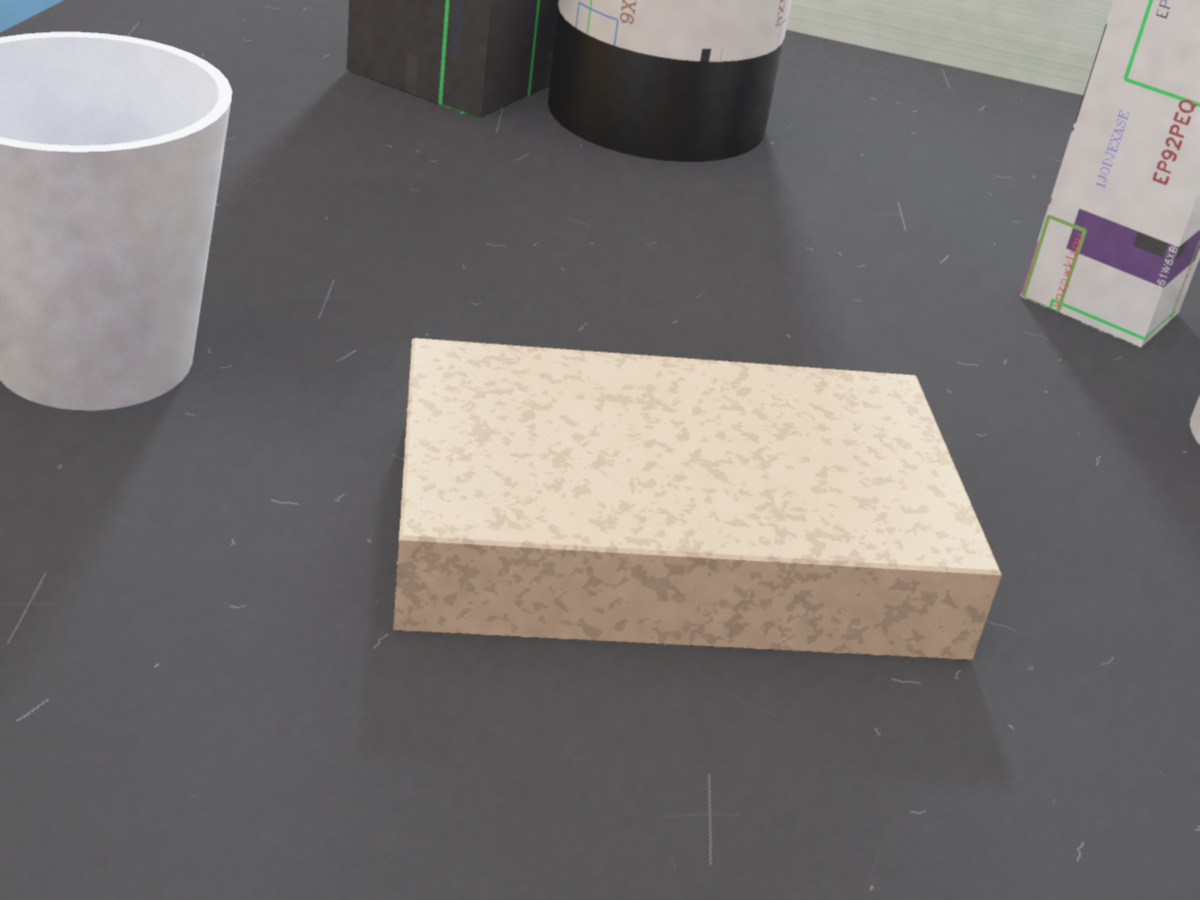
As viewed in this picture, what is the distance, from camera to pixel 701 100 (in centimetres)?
58.2

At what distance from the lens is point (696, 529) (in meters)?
0.359

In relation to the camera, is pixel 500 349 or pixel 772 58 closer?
pixel 500 349

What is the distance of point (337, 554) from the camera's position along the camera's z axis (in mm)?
379

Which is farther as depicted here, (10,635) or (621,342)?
(621,342)

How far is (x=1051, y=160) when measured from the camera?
643mm

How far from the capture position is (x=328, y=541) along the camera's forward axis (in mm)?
382

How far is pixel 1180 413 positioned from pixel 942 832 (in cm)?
21.1

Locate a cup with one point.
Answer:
(104, 214)

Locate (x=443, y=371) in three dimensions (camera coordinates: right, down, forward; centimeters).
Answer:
(-4.0, -2.0, 40.0)

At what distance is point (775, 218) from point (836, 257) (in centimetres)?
3.2

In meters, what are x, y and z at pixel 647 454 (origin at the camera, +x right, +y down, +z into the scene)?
(0.012, 0.001, 0.381)

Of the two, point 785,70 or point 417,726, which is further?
point 785,70

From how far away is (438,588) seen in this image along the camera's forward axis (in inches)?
13.84

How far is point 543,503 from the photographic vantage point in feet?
1.179

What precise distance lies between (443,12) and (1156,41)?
258mm

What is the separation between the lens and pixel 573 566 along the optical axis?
0.350 m

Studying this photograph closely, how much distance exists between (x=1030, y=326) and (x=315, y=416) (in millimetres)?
242
